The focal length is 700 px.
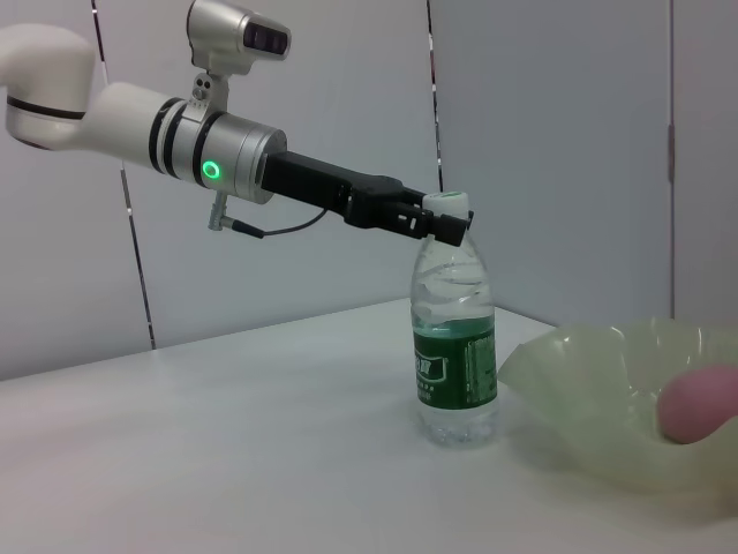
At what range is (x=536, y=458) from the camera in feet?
1.601

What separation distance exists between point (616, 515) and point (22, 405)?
550mm

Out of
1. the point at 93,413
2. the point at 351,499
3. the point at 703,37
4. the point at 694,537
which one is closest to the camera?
the point at 694,537

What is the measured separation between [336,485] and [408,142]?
1.825 feet

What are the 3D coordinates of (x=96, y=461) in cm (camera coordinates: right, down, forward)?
(-21.6, 14.1, 54.3)

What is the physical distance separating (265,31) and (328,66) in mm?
407

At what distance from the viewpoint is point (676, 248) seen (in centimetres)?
59.5

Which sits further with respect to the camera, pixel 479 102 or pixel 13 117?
pixel 479 102

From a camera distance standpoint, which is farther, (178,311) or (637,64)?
(178,311)

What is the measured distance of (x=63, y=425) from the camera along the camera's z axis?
62.0 cm

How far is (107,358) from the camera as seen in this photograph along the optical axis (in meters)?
0.818

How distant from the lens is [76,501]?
1.588 feet

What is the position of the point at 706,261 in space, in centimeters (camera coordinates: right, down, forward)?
(26.6, -1.4, 56.9)

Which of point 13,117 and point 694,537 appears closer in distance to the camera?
point 694,537

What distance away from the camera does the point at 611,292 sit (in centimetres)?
67.8

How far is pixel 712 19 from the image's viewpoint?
525mm

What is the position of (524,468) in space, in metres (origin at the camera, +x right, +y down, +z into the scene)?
(0.100, 0.129, 0.477)

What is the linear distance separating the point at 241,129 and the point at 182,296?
40.2 cm

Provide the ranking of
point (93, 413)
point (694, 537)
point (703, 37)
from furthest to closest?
1. point (93, 413)
2. point (703, 37)
3. point (694, 537)

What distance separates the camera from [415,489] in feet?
1.509

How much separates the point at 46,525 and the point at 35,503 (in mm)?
38

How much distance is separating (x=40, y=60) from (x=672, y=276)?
516 mm

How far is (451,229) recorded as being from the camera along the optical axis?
18.47 inches
